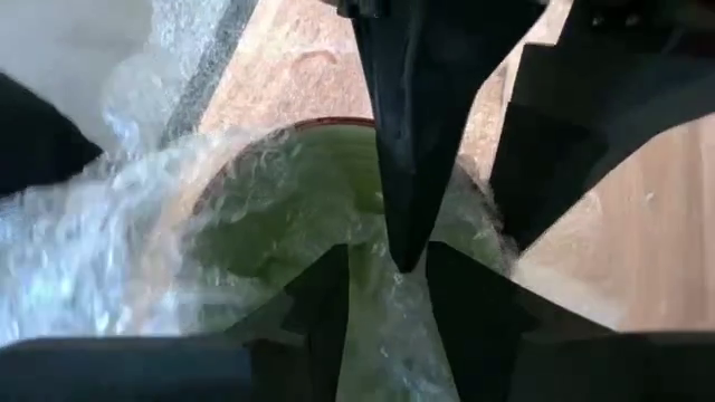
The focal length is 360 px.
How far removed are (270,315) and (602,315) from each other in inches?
8.06

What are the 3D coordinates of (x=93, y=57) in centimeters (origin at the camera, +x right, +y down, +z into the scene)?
(-17.6, -9.7, 23.9)

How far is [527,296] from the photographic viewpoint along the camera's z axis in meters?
0.073

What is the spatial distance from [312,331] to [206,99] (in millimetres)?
208

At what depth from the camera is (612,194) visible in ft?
0.731

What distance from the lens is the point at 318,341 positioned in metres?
0.062

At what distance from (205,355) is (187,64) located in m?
0.250

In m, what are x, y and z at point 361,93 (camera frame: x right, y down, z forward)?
(0.002, -0.070, 0.232)

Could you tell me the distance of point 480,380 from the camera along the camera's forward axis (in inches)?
2.82

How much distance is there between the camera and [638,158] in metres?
0.233

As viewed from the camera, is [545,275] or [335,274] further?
[545,275]

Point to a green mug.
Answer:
[279, 212]

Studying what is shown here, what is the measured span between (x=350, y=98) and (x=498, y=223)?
142 mm

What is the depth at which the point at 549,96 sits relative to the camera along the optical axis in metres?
0.107

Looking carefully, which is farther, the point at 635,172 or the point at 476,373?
the point at 635,172

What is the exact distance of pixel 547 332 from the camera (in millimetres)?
59

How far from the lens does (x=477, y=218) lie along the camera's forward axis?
0.397 ft

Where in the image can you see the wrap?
[384,278]
